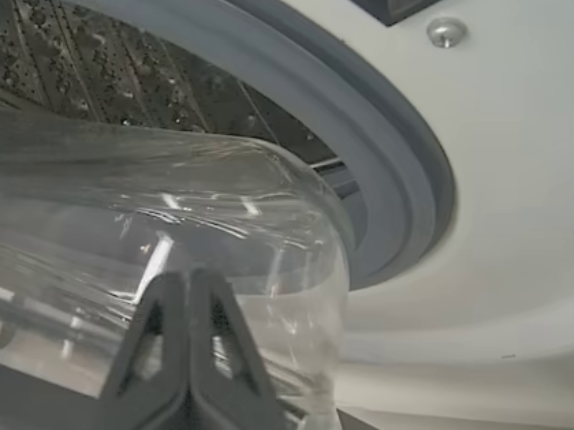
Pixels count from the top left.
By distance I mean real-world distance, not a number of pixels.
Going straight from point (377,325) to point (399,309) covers 42 mm.
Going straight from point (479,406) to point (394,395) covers 60 mm.
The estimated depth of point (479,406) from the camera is 498 mm.
